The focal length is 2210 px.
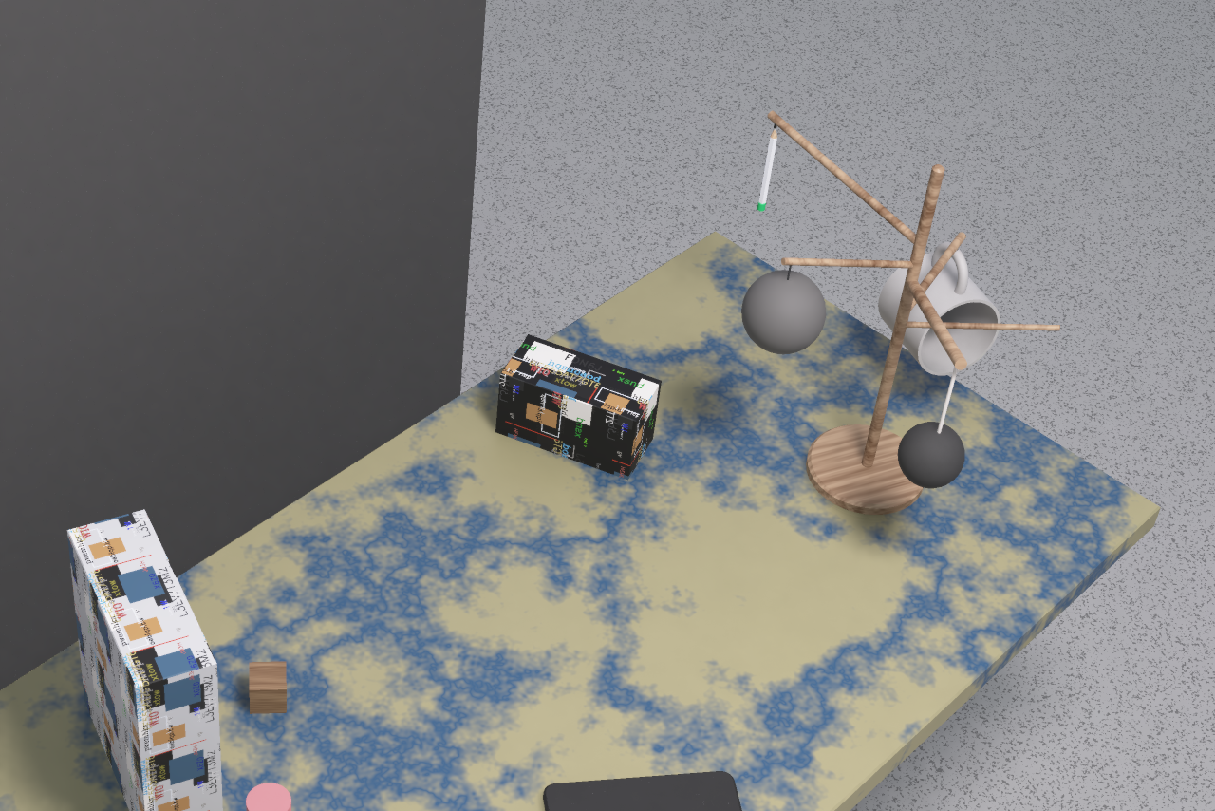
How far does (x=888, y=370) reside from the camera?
2006mm

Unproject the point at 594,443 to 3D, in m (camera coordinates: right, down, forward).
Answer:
(-0.012, 0.036, 2.054)

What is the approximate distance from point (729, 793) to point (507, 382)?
46.1 centimetres

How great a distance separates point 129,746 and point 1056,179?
2241 millimetres

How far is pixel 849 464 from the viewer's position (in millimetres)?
2090

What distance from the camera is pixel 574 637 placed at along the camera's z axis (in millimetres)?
1918

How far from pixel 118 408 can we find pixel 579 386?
1.880 feet

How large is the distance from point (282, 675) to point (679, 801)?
0.341m

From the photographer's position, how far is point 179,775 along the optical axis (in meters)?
1.662

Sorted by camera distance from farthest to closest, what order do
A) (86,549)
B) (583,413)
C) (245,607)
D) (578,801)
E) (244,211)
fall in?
1. (244,211)
2. (583,413)
3. (245,607)
4. (578,801)
5. (86,549)

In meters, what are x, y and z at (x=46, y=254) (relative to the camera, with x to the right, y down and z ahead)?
(-0.540, -0.146, 2.129)

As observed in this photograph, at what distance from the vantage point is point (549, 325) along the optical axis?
10.346ft

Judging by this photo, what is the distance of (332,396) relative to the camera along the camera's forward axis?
2634 millimetres

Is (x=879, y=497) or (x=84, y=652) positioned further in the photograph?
(x=879, y=497)

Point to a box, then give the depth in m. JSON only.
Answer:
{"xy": [145, 668], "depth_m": 1.587}

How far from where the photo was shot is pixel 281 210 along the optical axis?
7.782 feet

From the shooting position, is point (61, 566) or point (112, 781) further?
point (61, 566)

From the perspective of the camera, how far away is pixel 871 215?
11.205 ft
